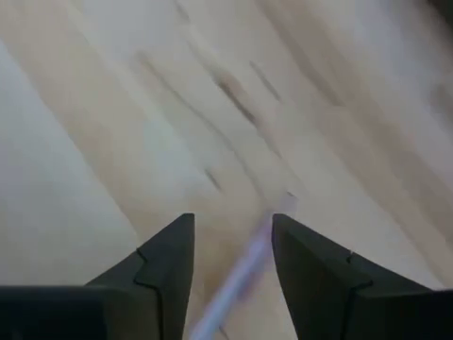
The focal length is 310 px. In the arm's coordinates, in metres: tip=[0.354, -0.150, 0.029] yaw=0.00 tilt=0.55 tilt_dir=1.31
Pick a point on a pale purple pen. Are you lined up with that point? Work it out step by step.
Pale purple pen: at (251, 263)
Where the gripper would land: (214, 223)
Gap right in the image ≈ 0.018 m
Gap up in the image ≈ -0.019 m
Image right, in the arm's axes = (cos(yaw), sin(yaw)) = (cos(0.00), sin(0.00)) = (1.000, 0.000)
Image up, in the arm's axes = (-sin(yaw), cos(yaw)) = (0.000, 1.000)
Move = gap right * image right + gap up * image up = 0.018 * (1.000, 0.000) + (-0.019) * (0.000, 1.000) = (0.018, -0.019) m
New position = tip + move = (0.354, -0.150) + (0.018, -0.019) = (0.372, -0.169) m
Distance to move = sqrt(0.018^2 + (-0.019)^2) = 0.026 m
Lined up (within 0.02 m)? 0.026 >= 0.02, so no
